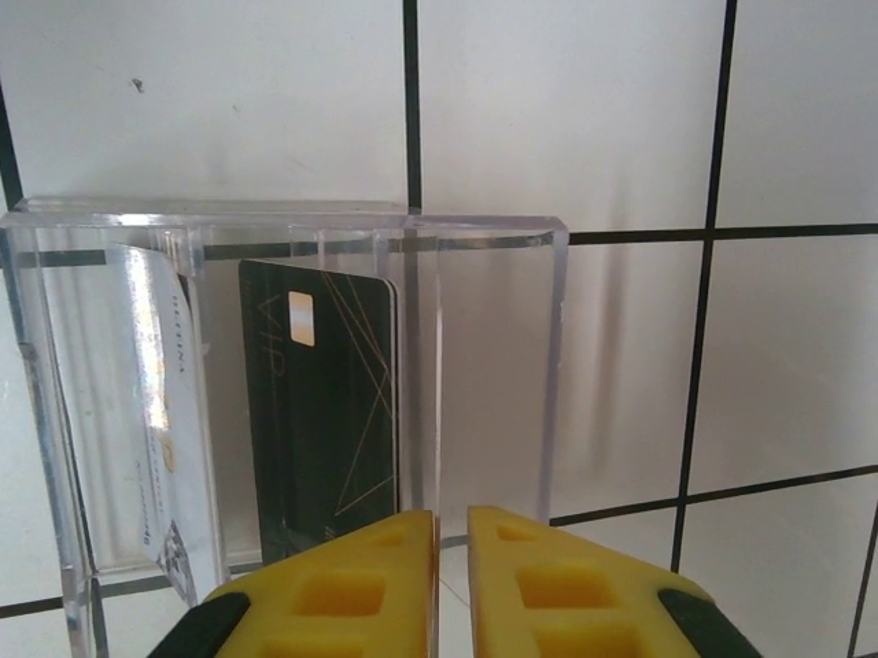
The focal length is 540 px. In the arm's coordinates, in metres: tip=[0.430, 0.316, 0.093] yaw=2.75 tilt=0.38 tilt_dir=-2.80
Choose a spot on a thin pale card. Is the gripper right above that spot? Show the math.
Thin pale card: at (438, 411)
Where the gripper would land: (376, 397)
Offset right in the image ≈ 0.018 m
Offset up in the image ≈ -0.005 m
Image right, in the arm's axes = (cos(yaw), sin(yaw)) = (cos(2.75), sin(2.75)) = (-0.924, 0.382)
Image up, in the arm's axes = (-sin(yaw), cos(yaw)) = (-0.382, -0.924)
Move = offset right × image right + offset up × image up = 0.018 × (-0.924, 0.382) + (-0.005) × (-0.382, -0.924) = (-0.015, 0.011) m
Goal = tip + move = (0.430, 0.316) + (-0.015, 0.011) = (0.415, 0.327) m
Length of the move = √((-0.015)² + 0.011²) = 0.019 m
Lined up (within 0.02 m)? 0.019 < 0.02, so yes
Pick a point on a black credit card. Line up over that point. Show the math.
Black credit card: at (323, 411)
Where the gripper would land: (376, 397)
Offset right in the image ≈ -0.018 m
Offset up in the image ≈ 0.014 m (as if seen from straight overhead; perspective puts the point's pixel below the landing spot)
Image right, in the arm's axes = (cos(yaw), sin(yaw)) = (cos(2.75), sin(2.75)) = (-0.924, 0.382)
Image up, in the arm's axes = (-sin(yaw), cos(yaw)) = (-0.382, -0.924)
Move = offset right × image right + offset up × image up = -0.018 × (-0.924, 0.382) + 0.014 × (-0.382, -0.924) = (0.011, -0.020) m
Goal = tip + move = (0.430, 0.316) + (0.011, -0.020) = (0.441, 0.296) m
Length of the move = √(0.011² + (-0.020)²) = 0.023 m
Lined up already (within 0.02 m)? 0.023 ≥ 0.02, so no
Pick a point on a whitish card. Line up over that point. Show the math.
Whitish card: at (172, 411)
Where the gripper would land: (376, 397)
Offset right in the image ≈ -0.049 m
Offset up in the image ≈ 0.016 m (as if seen from straight overhead; perspective puts the point's pixel below the landing spot)
Image right, in the arm's axes = (cos(yaw), sin(yaw)) = (cos(2.75), sin(2.75)) = (-0.924, 0.382)
Image up, in the arm's axes = (-sin(yaw), cos(yaw)) = (-0.382, -0.924)
Move = offset right × image right + offset up × image up = -0.049 × (-0.924, 0.382) + 0.016 × (-0.382, -0.924) = (0.039, -0.034) m
Goal = tip + move = (0.430, 0.316) + (0.039, -0.034) = (0.469, 0.282) m
Length of the move = √(0.039² + (-0.034)²) = 0.052 m
Lined up already (within 0.02 m)? 0.052 ≥ 0.02, so no
